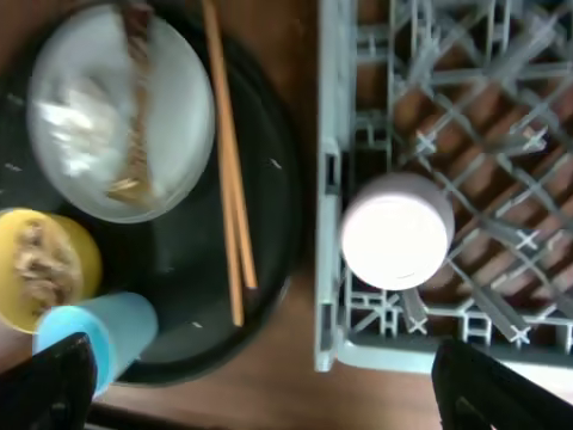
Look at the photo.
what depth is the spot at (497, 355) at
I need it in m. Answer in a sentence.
Relative to the camera, the spot at (497, 355) sits at a depth of 0.292 m.

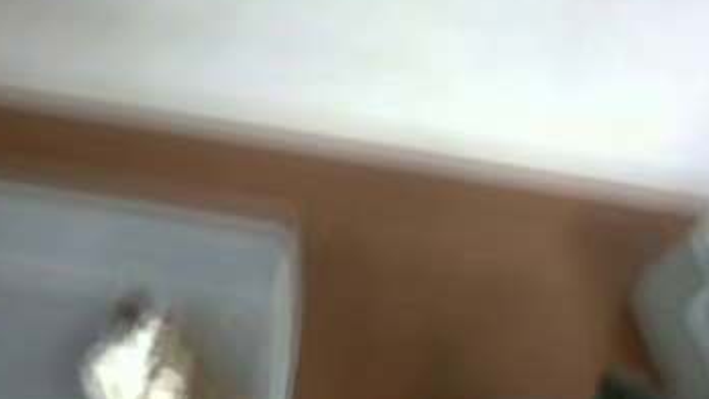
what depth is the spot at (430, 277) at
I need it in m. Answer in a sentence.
Relative to the camera, the spot at (430, 277) sits at a depth of 0.676 m.

